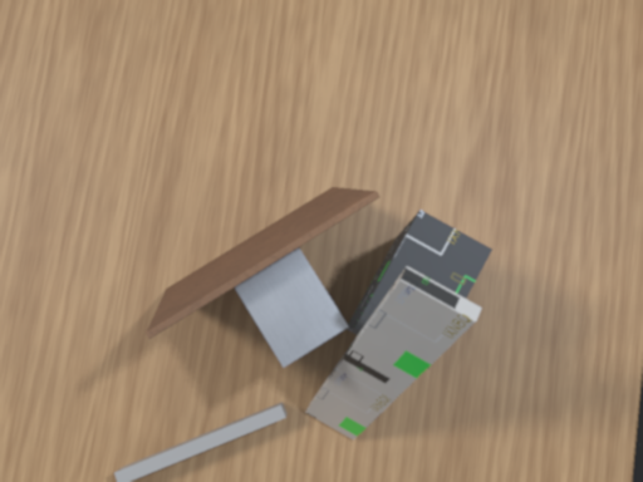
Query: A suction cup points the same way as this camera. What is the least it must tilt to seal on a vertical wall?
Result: 83°
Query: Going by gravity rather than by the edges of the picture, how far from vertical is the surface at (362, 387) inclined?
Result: 26°
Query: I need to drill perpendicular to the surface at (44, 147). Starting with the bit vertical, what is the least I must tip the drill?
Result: 0°
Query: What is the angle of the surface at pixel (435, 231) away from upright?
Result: 90°
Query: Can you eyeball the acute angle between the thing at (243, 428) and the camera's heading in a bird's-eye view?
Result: 64°
